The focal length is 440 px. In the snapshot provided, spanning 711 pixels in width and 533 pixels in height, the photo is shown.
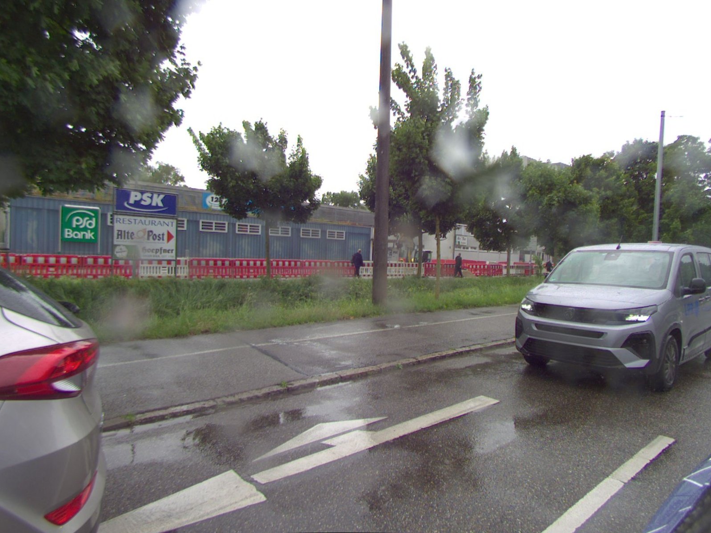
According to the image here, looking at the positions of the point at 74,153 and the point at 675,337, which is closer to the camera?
the point at 675,337

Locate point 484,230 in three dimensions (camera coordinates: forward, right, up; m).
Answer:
(31.24, 9.02, 2.45)

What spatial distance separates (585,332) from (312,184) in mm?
14361

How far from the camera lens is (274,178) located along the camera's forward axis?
16.3 metres

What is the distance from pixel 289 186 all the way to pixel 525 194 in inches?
407

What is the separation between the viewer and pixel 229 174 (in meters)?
18.4

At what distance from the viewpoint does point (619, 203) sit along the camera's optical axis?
37459 millimetres

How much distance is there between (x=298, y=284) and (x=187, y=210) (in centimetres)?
1725

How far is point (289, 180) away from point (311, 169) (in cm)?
305

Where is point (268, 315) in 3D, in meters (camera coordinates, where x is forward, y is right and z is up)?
(9.22, -1.83, -0.99)

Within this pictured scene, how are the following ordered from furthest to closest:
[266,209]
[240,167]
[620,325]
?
[266,209]
[240,167]
[620,325]

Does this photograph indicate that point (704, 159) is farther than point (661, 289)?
Yes

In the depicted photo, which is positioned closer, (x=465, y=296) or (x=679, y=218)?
(x=465, y=296)

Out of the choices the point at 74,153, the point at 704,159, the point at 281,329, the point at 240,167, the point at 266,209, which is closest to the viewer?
the point at 74,153

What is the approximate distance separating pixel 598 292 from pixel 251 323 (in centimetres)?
598

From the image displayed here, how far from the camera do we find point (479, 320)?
1042 cm

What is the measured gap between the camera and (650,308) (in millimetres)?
5289

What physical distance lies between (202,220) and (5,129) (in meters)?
26.4

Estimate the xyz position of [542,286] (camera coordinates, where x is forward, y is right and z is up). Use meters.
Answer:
(6.34, 2.64, -0.28)

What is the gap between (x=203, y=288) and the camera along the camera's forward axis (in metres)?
15.2

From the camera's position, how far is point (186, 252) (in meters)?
31.2

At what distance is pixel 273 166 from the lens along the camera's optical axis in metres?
16.9

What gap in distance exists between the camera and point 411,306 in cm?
1204
